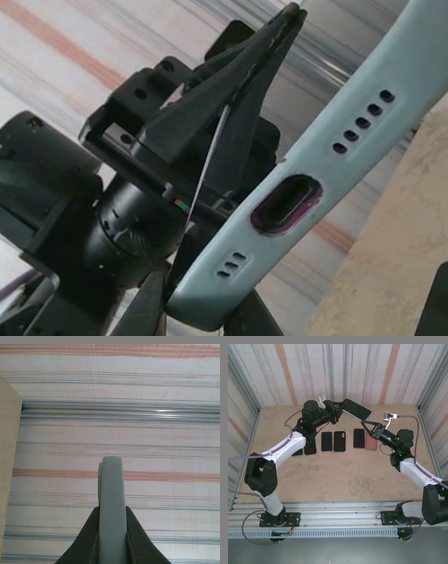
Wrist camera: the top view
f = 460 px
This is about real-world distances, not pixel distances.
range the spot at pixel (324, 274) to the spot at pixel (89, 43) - 59.7 centimeters
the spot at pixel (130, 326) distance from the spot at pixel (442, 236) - 61.6 centimeters
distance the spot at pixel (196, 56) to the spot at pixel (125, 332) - 80.1 centimeters
